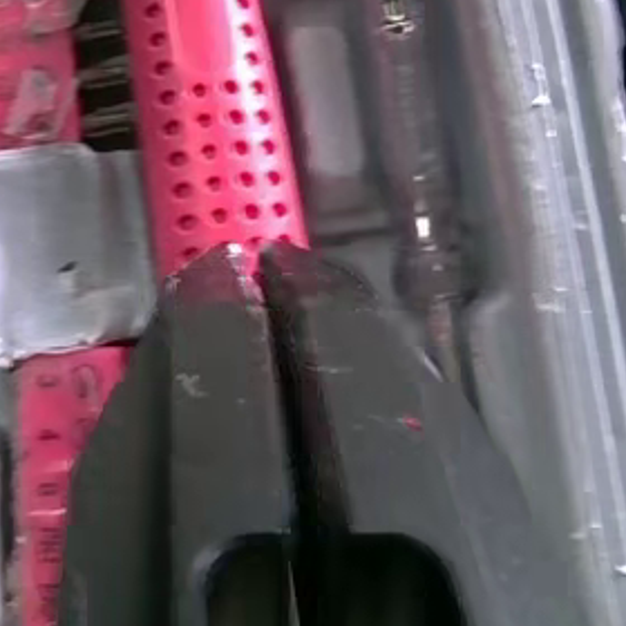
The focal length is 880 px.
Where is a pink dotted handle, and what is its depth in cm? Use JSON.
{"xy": [195, 27], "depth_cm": 11.9}
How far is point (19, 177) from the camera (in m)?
0.127
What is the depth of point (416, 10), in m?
0.129
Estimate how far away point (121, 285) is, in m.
0.127
